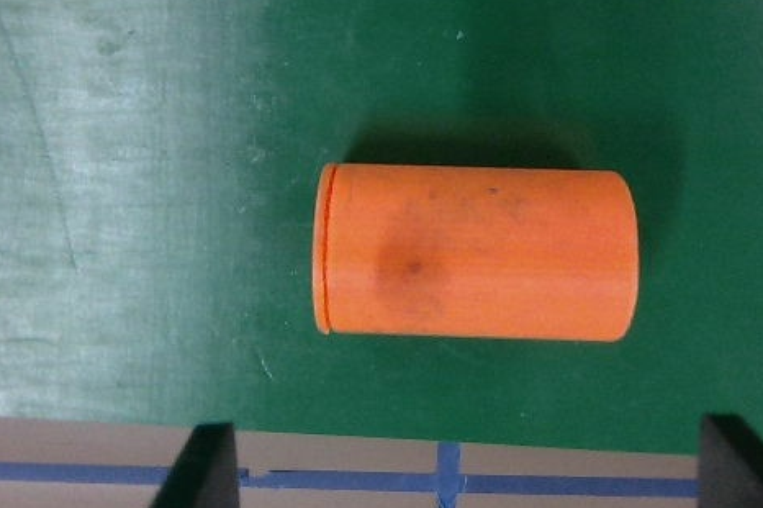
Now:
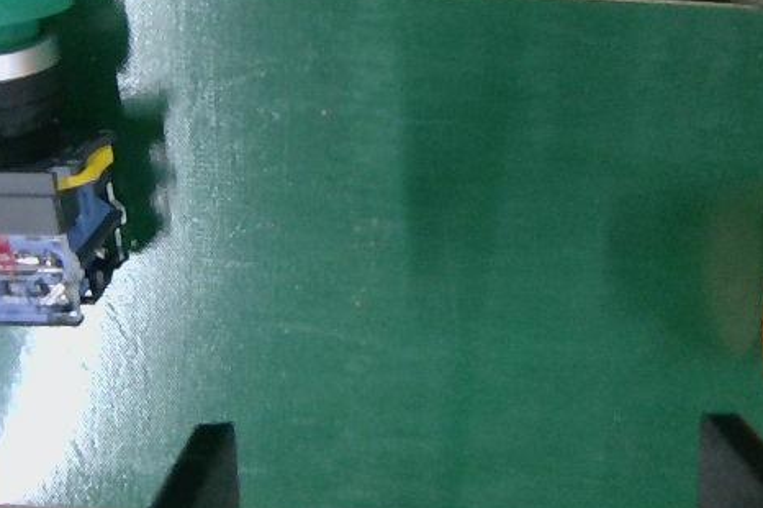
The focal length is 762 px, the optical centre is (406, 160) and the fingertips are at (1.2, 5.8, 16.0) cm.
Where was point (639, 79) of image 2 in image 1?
[604, 45]
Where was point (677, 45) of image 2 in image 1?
[630, 14]
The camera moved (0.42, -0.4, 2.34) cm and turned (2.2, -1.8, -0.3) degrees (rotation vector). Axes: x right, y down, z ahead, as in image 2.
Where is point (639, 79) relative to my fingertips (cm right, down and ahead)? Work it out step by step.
In image 1: (604, 45)
Lens distortion: small, but the shift is too small to rely on once the turn is undone
Depth ≈ 18.2 cm
Right of the camera = (x - centre x) * depth / focal length = (639 - 406) * 18.2 / 762 = 5.6 cm
Down from the camera = (y - centre y) * depth / focal length = (79 - 160) * 18.2 / 762 = -1.9 cm
Offset = (right, down, depth) - fingertips = (5.6, -1.9, 18.2) - (1.2, 5.8, 16.0) = (4.4, -7.7, 2.2) cm
Between the fingers? no
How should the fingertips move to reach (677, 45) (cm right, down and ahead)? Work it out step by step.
In image 1: (630, 14)
Lens distortion: small, but the shift is too small to rely on once the turn is undone
Depth ≈ 17.9 cm
Right of the camera = (x - centre x) * depth / focal length = (677 - 406) * 17.9 / 762 = 6.4 cm
Down from the camera = (y - centre y) * depth / focal length = (45 - 160) * 17.9 / 762 = -2.7 cm
Offset = (right, down, depth) - fingertips = (6.4, -2.7, 17.9) - (1.2, 5.8, 16.0) = (5.2, -8.5, 1.9) cm
Between the fingers? no
